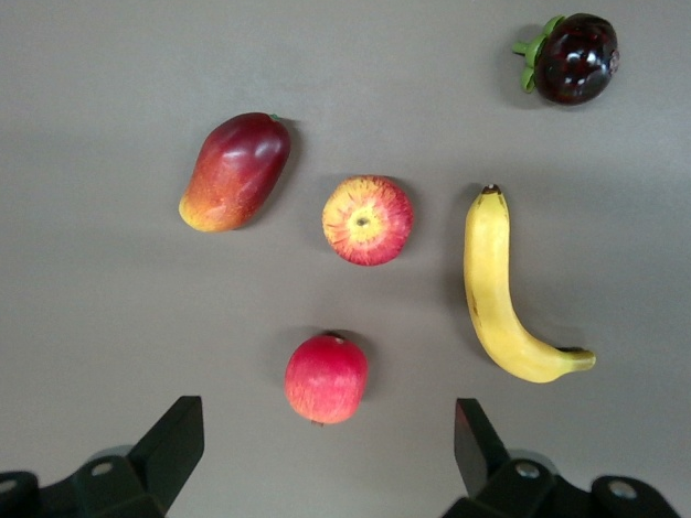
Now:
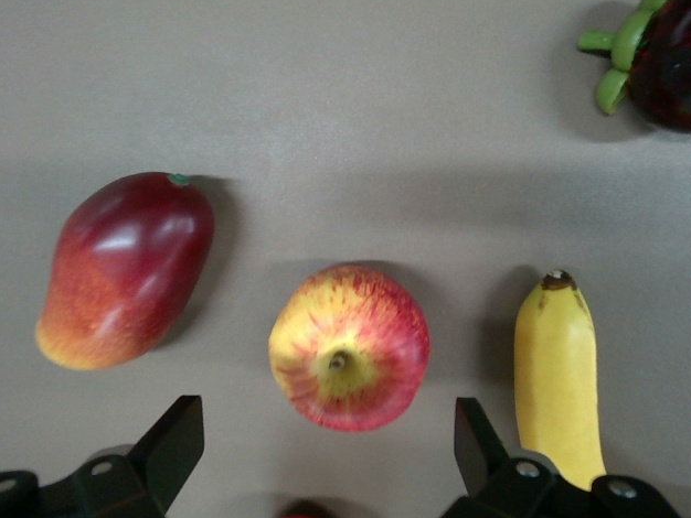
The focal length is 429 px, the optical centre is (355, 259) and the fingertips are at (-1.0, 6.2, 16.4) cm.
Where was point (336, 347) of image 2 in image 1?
[362, 212]
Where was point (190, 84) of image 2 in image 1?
[277, 59]
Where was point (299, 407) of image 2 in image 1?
[338, 247]
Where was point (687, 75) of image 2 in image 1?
[558, 73]
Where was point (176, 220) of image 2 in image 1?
[272, 141]
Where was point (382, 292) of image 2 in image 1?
[388, 185]
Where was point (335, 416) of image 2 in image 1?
[358, 252]
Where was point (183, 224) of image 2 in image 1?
[275, 144]
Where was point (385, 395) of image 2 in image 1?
[387, 240]
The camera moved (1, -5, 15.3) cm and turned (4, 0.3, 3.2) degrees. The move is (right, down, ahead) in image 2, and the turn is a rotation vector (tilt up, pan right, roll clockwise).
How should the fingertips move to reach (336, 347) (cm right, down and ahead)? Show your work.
Match in image 1: (362, 212)
Lens distortion: small
Without the rotation = (362, 212) rotated by (-4, -0.3, -3.2) degrees = (358, 242)
Disparity in y = 242 − 347 = -105 px
Pixels from centre = 242 − 259 = -17 px
Depth = (focal length × move down − pixels from centre × move ahead) / disparity = (429 × (-5) − (-17) × 15.3) / (-105) = (-2145 − (-260.1)) / (-105) = -1884.9 / (-105) = 18.0 cm
Right of the camera = (x − centre x) × depth / focal length = (336 − 355) × 18.0 / 429 = -0.8 cm
Down from the camera = (y − centre y) × depth / focal length = (347 − 259) × 18.0 / 429 = 3.7 cm
From the fingertips = (right, down, depth) − fingertips = (-0.8, 3.7, 18.0) − (-1.0, 6.2, 16.4) = (0.2, -2.5, 1.6) cm
Between the fingers? no
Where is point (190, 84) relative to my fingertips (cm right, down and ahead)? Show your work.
Match in image 1: (277, 59)
Lens distortion: small
Without the rotation = (277, 59) rotated by (-4, -0.3, -3.2) degrees = (267, 99)
Disparity in x = 267 − 190 = 77 px
Pixels from centre = 267 − 355 = -88 px
Depth = (focal length × move right − pixels from centre × move ahead) / disparity = (429 × 1 − (-88) × 15.3) / 77 = (429 − (-1346.4)) / 77 = 1775.4 / 77 = 23.1 cm
Right of the camera = (x − centre x) × depth / focal length = (190 − 355) × 23.1 / 429 = -8.9 cm
Down from the camera = (y − centre y) × depth / focal length = (84 − 259) × 23.1 / 429 = -9.4 cm
From the fingertips = (right, down, depth) − fingertips = (-8.9, -9.4, 23.1) − (-1.0, 6.2, 16.4) = (-7.9, -15.6, 6.7) cm
Between the fingers? no
